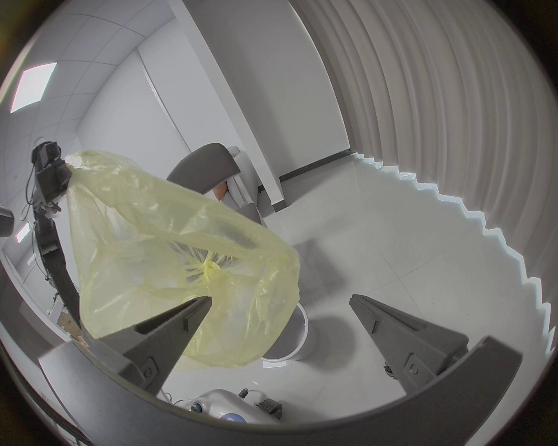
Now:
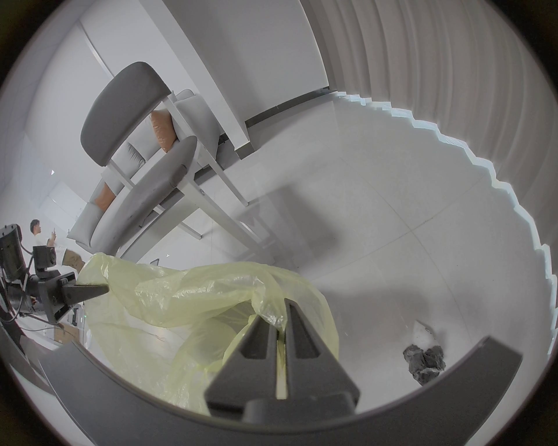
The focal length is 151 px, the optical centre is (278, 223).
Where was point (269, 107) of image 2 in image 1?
[300, 166]
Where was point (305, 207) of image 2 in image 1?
[324, 257]
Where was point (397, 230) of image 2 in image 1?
[388, 277]
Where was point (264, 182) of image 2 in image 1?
[294, 234]
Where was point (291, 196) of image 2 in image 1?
[315, 248]
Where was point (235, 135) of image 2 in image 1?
[272, 192]
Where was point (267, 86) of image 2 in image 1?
[299, 148]
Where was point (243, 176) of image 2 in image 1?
[277, 228]
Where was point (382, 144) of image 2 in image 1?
[388, 208]
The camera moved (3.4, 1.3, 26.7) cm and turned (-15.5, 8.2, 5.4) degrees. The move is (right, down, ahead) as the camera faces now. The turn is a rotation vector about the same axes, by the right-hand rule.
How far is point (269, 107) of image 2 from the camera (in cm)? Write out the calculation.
Same point in image 1: (300, 166)
Lens distortion: too large to triangulate
Estimated depth ~ 144.4 cm
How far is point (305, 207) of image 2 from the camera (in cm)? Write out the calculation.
Same point in image 1: (324, 257)
Lens distortion: small
With the camera's turn undone = (324, 257) rotated by (15.5, -8.2, -5.4) degrees = (301, 212)
Shift in y = 212 - 207 = 5 px, too small to triangulate
Estimated depth ~ 63.5 cm
